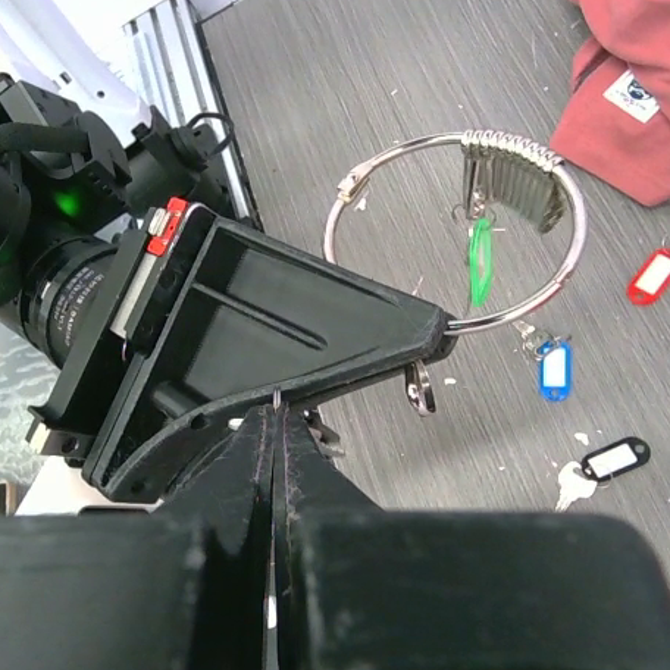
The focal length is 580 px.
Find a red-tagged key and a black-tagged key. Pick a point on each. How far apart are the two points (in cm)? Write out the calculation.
Red-tagged key: pixel (664, 265), depth ≈ 43.4 cm
Black-tagged key: pixel (629, 453), depth ≈ 41.4 cm
Offset in the image plane ≈ 14.5 cm
Depth offset = 43.4 - 41.4 = 2.0 cm
Straight-line distance = sqrt(offset in the image plane^2 + depth offset^2) = sqrt(14.5^2 + 2.0^2) = 14.6 cm
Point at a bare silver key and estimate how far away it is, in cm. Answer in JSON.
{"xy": [576, 488], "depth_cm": 42.3}
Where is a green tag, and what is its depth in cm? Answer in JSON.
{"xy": [482, 250], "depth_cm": 24.1}
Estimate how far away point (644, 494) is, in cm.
40.8
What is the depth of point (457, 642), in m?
0.03
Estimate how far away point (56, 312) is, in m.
0.22
